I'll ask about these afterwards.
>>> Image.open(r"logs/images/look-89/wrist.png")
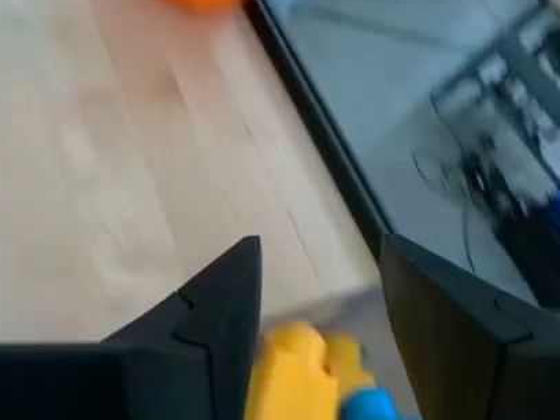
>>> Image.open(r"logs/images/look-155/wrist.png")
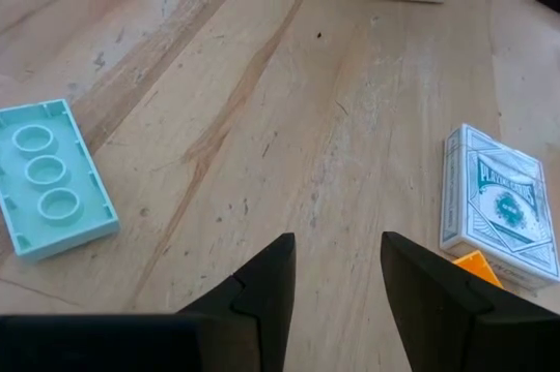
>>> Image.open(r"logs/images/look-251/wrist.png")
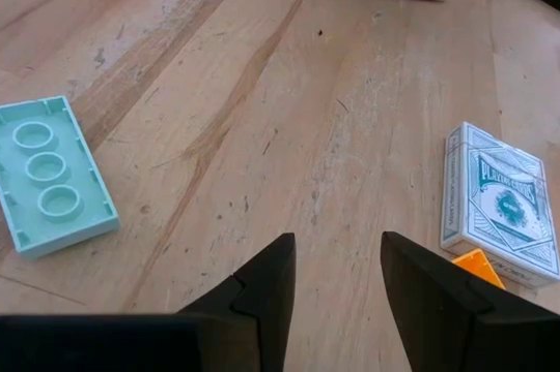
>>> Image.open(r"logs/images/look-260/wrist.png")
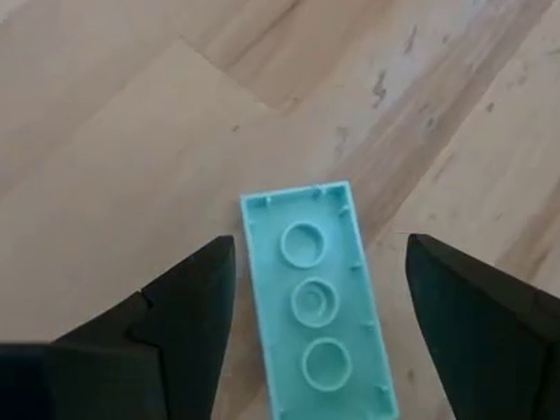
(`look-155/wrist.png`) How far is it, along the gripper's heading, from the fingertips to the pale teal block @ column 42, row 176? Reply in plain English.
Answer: I'd say 2.5 centimeters.
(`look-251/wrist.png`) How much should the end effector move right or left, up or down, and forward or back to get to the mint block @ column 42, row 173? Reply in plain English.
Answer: 11.2 centimeters to the left, 1.6 centimeters up and 2.6 centimeters forward in the gripper frame.
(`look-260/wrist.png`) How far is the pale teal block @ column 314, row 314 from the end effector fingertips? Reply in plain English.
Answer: I estimate 2.0 centimeters.
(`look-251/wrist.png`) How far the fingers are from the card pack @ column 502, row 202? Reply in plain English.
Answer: About 13.6 centimeters straight-line.
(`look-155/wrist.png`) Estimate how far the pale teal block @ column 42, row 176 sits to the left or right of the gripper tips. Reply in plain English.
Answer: Estimate: 11.2 centimeters to the left.
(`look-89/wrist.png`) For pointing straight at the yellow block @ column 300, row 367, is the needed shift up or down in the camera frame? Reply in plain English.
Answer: That's a move down.
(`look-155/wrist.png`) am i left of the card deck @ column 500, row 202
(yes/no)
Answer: Yes
